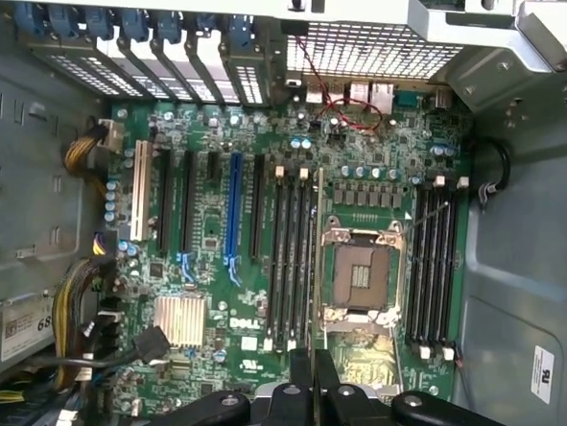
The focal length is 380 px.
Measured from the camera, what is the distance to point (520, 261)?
263 millimetres

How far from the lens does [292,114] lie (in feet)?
1.11

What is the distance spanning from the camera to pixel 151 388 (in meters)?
0.34

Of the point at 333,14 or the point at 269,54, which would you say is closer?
the point at 333,14

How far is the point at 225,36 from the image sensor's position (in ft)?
0.73

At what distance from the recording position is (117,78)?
0.917ft

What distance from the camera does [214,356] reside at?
1.101ft

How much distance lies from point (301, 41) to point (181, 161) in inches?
5.99

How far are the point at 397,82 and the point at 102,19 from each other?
0.707 feet

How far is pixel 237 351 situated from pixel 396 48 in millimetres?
276

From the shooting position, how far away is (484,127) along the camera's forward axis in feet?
1.04

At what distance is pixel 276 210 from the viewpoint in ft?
1.10

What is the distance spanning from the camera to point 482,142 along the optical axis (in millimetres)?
318

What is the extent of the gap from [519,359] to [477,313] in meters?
0.06

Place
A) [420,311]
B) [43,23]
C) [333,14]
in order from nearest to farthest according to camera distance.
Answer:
[333,14] → [43,23] → [420,311]

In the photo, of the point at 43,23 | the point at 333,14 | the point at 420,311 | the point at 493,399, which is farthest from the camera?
the point at 420,311

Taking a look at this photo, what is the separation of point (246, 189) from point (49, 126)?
0.16 meters

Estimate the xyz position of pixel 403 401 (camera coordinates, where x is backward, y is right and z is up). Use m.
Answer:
(-0.092, 0.030, -0.047)

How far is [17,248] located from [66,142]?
0.297 feet

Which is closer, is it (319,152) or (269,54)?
(269,54)

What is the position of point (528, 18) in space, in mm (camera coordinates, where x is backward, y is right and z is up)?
(-192, 124, 98)

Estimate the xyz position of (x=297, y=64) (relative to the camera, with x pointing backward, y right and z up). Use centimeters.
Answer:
(-28.6, 1.1, 11.2)

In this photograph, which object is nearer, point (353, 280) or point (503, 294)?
point (503, 294)
